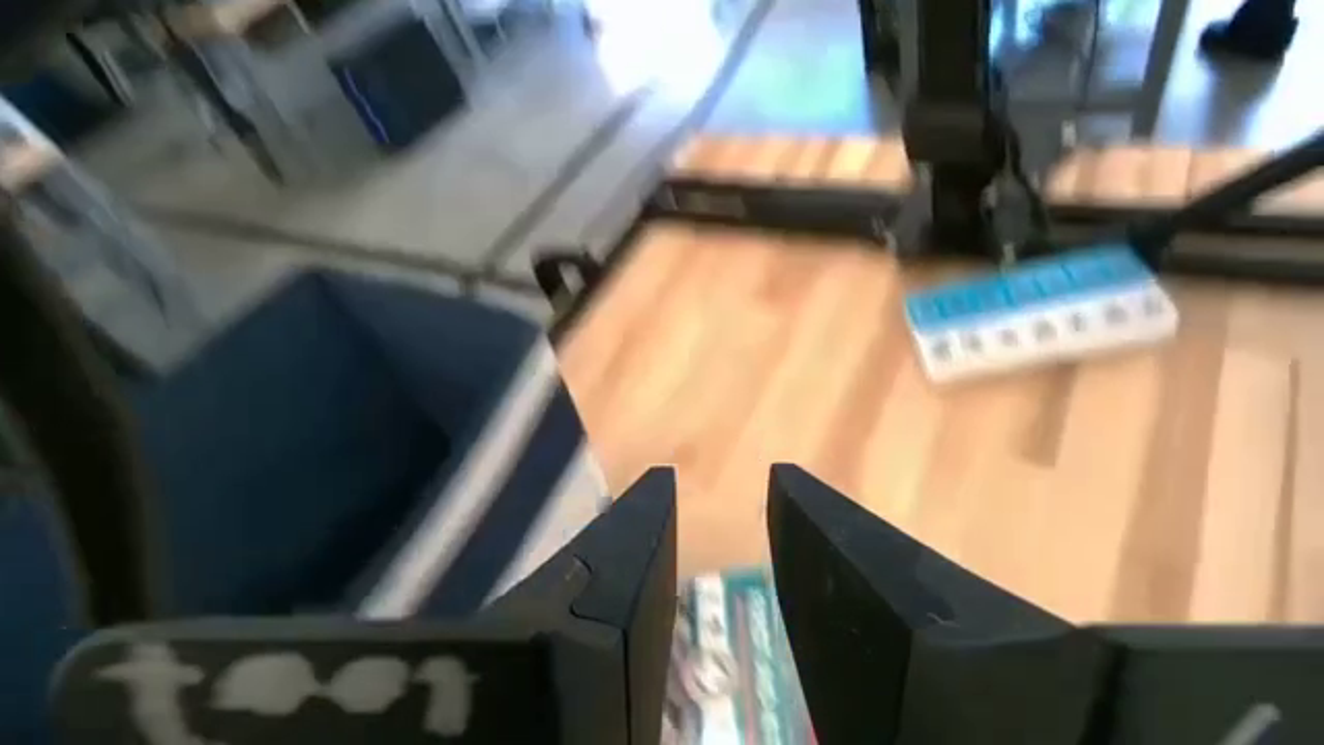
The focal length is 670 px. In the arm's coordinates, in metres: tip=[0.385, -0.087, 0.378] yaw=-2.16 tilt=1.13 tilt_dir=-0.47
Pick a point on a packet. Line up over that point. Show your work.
Packet: pixel (725, 642)
Where the gripper would land: below the image
Gap right in the image: about -0.059 m
Gap up in the image: about 0.118 m
Image right, in the arm's axes = (cos(yaw), sin(yaw)) = (cos(-2.16), sin(-2.16)) = (-0.556, -0.831)
Image up, in the arm's axes = (-sin(yaw), cos(yaw)) = (0.831, -0.556)
Move = gap right * image right + gap up * image up = -0.059 * (-0.556, -0.831) + 0.118 * (0.831, -0.556) = (0.131, -0.017) m
Target = tip + move = (0.385, -0.087) + (0.131, -0.017) = (0.516, -0.104) m
Length of the move = sqrt(0.131^2 + (-0.017)^2) = 0.132 m
Lined up already (within 0.02 m)? 0.132 >= 0.02, so no
